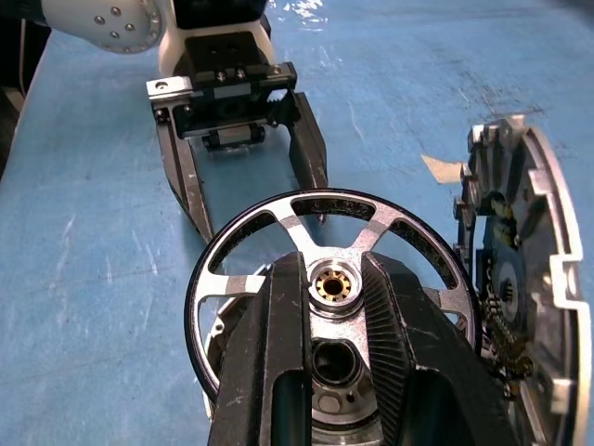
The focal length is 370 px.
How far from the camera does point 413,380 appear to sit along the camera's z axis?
60mm

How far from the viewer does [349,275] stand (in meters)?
0.101

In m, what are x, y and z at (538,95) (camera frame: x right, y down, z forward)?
(0.199, -0.106, 0.289)

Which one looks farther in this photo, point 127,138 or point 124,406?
point 127,138

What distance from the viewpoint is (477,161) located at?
4.06 inches

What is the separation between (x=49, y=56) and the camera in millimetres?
307

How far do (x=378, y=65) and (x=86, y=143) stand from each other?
23.6 cm

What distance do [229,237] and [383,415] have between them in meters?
0.069

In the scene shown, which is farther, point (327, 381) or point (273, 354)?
point (327, 381)

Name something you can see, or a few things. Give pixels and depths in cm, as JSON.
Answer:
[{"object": "spoked rotor", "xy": [307, 200], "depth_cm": 12.3}, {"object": "lid", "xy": [520, 269], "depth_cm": 8.5}]

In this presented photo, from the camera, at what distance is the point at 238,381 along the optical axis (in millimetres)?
60

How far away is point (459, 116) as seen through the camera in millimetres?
269

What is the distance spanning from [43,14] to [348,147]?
0.206 m

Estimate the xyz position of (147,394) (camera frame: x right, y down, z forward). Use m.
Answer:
(-0.060, 0.070, 0.152)

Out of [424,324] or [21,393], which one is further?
[21,393]

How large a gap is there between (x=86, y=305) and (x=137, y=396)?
5.3 cm

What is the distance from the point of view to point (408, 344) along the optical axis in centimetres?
6.3

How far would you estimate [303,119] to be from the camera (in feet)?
0.654
